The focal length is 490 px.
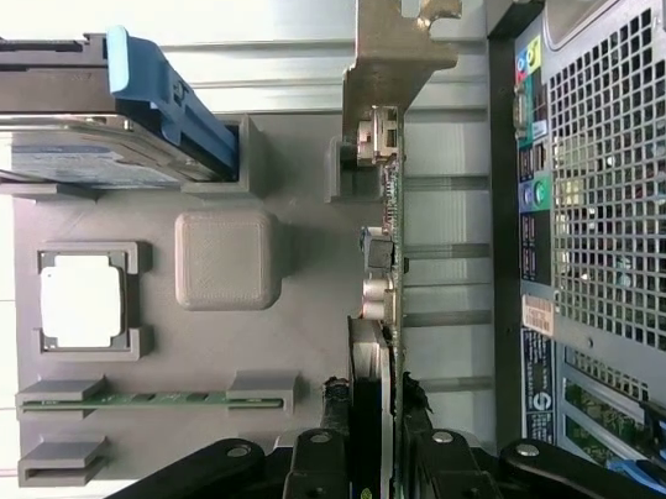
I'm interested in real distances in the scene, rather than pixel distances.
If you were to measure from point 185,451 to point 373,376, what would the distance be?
0.189m

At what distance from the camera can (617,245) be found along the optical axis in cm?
17.4

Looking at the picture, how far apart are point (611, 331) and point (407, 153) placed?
14.8 centimetres

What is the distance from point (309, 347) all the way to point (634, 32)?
210 mm

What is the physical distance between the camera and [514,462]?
0.095m

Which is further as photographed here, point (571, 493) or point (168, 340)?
point (168, 340)

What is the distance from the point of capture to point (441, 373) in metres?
0.284

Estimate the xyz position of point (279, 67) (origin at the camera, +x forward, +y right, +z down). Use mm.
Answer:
(282, -30, -105)

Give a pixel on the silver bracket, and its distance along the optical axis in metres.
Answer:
(393,63), 0.115 metres

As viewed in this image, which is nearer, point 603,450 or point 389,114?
point 389,114

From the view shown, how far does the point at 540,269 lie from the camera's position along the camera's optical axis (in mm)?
239

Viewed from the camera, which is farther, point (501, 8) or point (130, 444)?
point (130, 444)

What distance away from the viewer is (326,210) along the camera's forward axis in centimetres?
27.8

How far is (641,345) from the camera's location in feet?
0.522

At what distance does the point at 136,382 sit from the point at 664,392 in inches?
10.02

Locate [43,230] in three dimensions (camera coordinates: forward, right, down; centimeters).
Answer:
(27.6, -16.2, -1.1)

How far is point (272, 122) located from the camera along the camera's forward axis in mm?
278

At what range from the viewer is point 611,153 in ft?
0.577
